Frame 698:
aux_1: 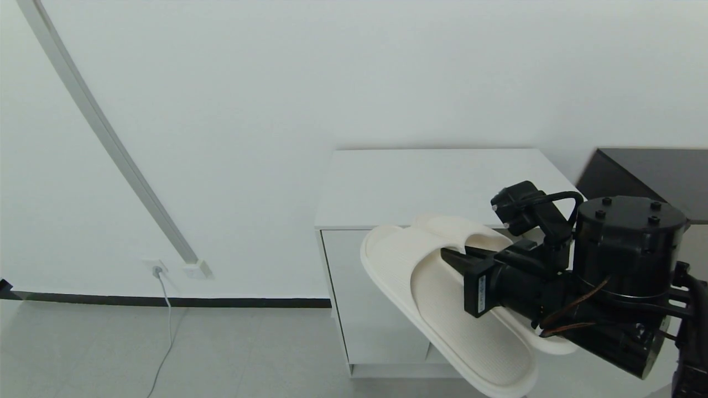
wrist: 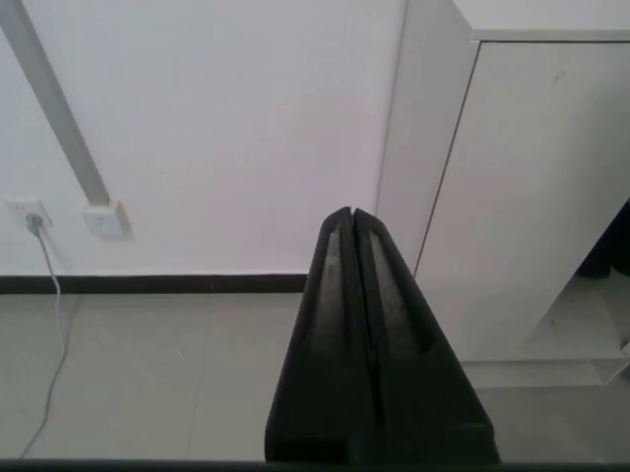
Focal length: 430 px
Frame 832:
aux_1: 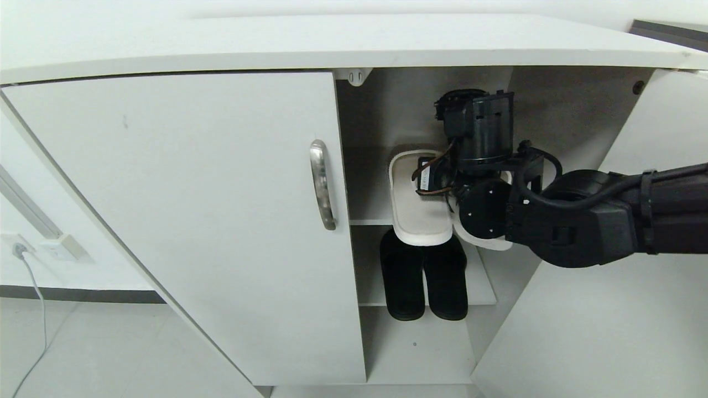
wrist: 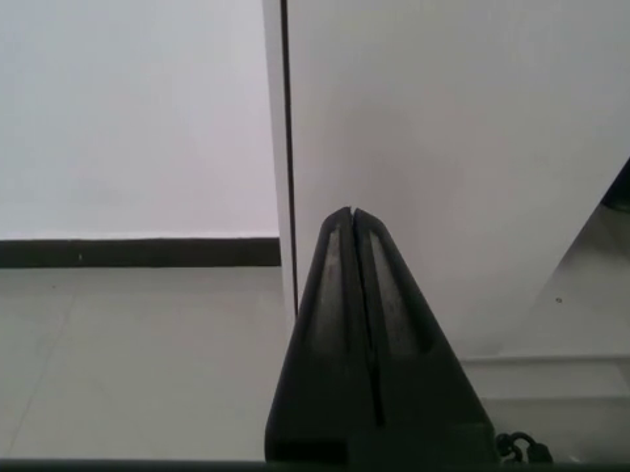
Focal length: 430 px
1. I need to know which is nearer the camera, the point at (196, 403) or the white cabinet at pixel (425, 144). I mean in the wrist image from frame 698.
The white cabinet at pixel (425, 144)
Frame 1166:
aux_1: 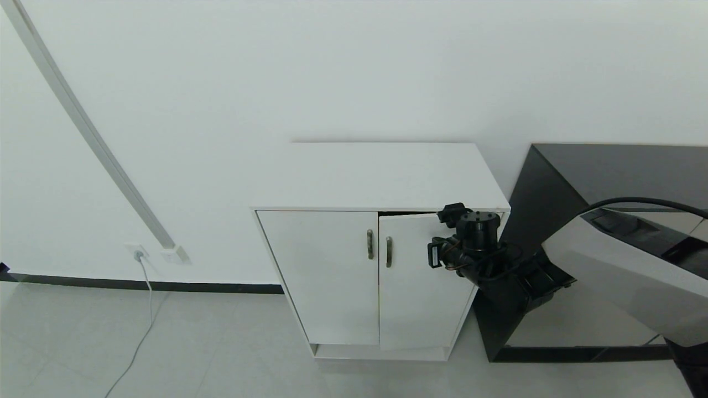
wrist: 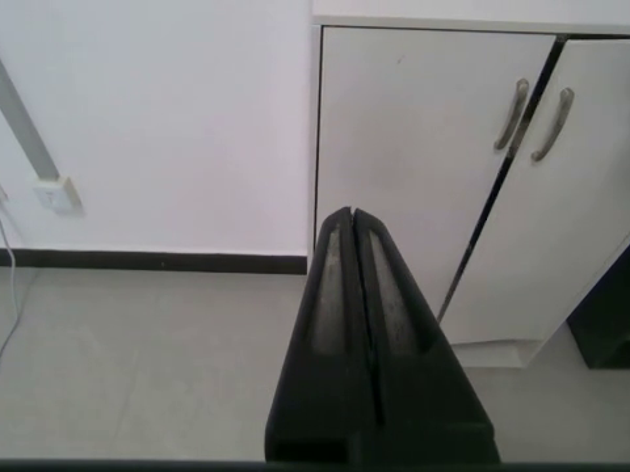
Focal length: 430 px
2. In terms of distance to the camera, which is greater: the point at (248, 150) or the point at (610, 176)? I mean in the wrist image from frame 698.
The point at (248, 150)
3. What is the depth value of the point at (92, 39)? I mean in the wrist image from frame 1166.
Around 79.5 centimetres
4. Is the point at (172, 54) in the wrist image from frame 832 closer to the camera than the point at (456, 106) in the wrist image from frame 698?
No
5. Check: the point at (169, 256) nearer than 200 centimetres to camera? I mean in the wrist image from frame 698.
Yes
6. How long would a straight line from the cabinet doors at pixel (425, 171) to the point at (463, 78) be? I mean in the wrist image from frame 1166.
Around 14.3 centimetres
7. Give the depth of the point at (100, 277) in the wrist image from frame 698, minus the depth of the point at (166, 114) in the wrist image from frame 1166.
24.5 centimetres
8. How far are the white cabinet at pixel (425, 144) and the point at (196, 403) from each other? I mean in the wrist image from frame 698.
Around 79.9 centimetres
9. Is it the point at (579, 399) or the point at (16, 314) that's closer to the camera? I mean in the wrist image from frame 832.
The point at (579, 399)
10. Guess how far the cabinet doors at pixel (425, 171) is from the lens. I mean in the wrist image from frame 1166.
Around 61.5 centimetres
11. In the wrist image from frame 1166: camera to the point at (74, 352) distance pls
Around 109.9 centimetres
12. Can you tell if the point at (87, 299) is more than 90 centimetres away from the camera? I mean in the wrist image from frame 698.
Yes
